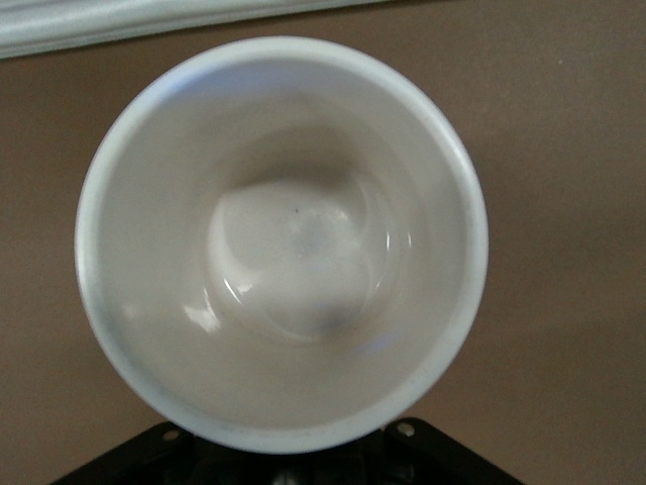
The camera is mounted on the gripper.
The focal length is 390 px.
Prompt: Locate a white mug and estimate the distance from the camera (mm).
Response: 281,243, 168mm

